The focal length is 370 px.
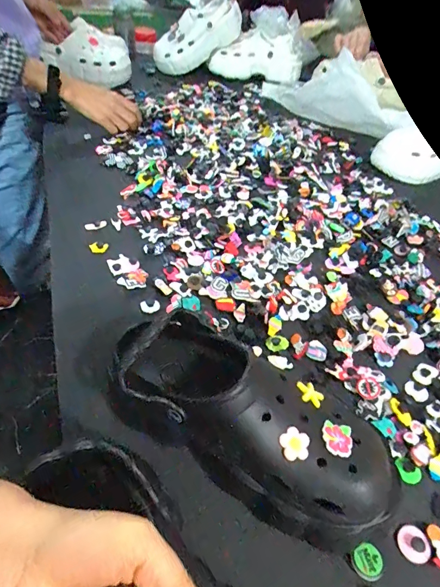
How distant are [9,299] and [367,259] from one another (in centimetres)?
81.7

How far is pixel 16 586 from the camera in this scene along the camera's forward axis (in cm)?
18.7

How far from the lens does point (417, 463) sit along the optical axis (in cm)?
36.5

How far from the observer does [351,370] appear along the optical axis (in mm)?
436

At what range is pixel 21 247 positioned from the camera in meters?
1.018

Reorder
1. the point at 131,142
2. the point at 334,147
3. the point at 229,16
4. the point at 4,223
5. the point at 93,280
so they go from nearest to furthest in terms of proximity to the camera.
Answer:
the point at 93,280, the point at 131,142, the point at 334,147, the point at 4,223, the point at 229,16

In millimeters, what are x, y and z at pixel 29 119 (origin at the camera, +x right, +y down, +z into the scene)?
(-397, -361, 777)

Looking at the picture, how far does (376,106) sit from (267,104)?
321mm

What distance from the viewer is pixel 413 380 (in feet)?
1.449

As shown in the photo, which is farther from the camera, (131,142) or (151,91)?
(151,91)

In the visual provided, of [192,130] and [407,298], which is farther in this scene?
[192,130]

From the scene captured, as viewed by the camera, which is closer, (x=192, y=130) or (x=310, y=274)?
(x=310, y=274)

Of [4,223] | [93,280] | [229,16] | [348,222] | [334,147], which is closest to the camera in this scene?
[93,280]

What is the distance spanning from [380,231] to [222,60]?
2.582ft

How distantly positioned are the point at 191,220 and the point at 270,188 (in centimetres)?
18.6

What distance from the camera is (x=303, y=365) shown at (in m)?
0.433

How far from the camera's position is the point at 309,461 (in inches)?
11.20

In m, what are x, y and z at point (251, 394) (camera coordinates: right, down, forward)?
(0.025, 0.079, 0.292)

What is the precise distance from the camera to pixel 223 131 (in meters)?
0.824

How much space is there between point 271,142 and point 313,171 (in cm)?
12.9

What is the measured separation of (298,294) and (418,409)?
0.640 feet

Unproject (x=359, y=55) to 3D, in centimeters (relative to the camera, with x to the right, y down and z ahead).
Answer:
(36.6, -62.4, 100.5)

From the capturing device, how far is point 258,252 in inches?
22.52
